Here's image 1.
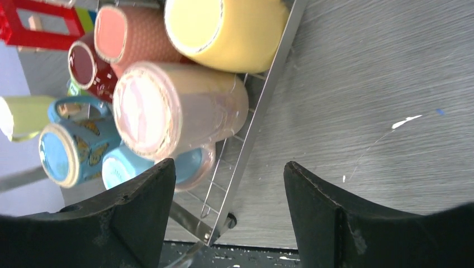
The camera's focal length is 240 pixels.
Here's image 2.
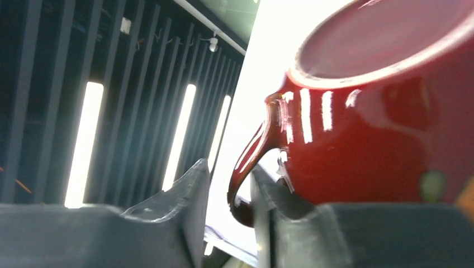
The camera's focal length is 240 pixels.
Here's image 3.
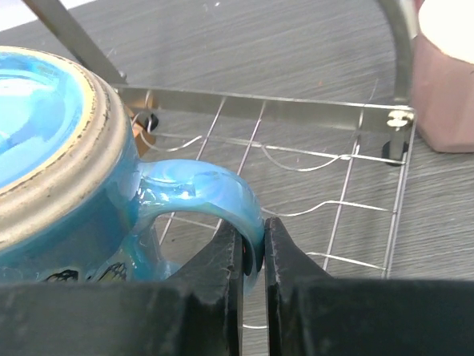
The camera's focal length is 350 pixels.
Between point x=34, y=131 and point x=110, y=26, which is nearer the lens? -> point x=34, y=131
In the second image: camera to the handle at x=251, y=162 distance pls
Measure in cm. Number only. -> 11.9
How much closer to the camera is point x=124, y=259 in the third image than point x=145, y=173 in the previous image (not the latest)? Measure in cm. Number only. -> 208.0
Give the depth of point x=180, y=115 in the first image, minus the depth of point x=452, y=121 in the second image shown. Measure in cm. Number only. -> 10.7
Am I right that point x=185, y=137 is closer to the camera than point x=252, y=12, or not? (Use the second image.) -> No
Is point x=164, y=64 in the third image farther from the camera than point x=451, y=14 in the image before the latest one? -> Yes
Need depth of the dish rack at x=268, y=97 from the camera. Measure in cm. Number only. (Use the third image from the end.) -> 24.9
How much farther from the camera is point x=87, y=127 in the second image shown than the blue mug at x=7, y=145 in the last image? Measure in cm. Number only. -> 153.7
